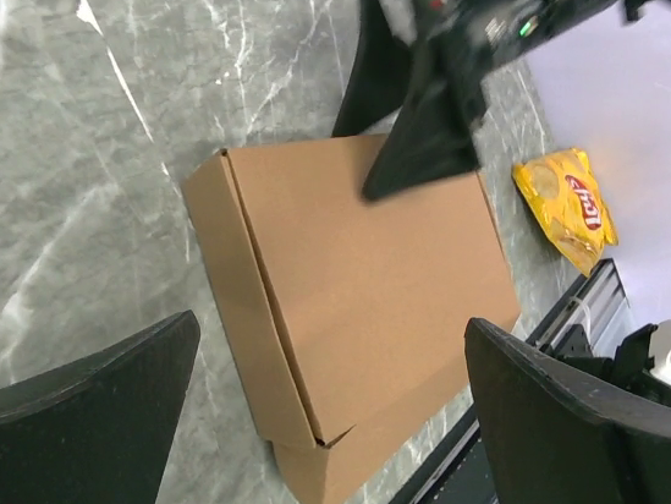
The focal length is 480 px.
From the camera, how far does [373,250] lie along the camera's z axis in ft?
1.09

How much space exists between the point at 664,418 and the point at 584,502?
0.058 ft

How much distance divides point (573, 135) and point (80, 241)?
718 mm

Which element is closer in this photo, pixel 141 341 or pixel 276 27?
pixel 141 341

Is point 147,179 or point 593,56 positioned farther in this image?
point 593,56

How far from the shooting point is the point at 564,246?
1.949 feet

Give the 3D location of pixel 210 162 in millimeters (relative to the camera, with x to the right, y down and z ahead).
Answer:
(-73, -53, 285)

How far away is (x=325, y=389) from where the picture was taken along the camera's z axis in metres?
0.29

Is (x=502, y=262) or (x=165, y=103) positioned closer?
(x=165, y=103)

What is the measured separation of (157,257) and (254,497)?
0.566 ft

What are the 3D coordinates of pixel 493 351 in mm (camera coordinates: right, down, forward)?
(40, 25, 118)

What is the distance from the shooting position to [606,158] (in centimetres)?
72.2

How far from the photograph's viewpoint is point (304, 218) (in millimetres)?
302

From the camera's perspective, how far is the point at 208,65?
0.36m

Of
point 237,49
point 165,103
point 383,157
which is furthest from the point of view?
point 237,49

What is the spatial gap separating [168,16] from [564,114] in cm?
61.7

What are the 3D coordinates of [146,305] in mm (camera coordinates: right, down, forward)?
(-117, 33, 297)

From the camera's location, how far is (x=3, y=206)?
259 mm

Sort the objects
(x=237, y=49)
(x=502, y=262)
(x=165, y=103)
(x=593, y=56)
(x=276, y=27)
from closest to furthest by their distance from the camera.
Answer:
1. (x=165, y=103)
2. (x=237, y=49)
3. (x=276, y=27)
4. (x=502, y=262)
5. (x=593, y=56)

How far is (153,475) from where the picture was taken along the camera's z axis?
11.7 cm

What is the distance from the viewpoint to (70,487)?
0.272ft

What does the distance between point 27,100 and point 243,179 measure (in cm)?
12.9

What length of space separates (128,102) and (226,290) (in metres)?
0.14
